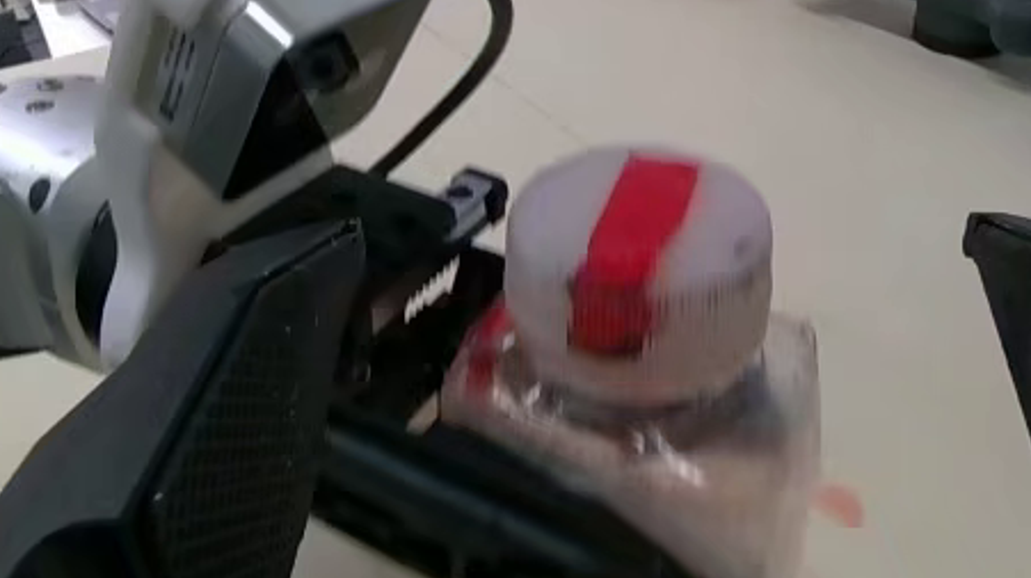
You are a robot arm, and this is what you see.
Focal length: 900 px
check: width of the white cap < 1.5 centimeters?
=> Nope.
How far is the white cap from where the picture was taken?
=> 11.4 centimeters.
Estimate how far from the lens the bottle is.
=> 11.2 centimeters.
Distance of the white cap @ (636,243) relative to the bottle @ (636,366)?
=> 1.5 centimeters.
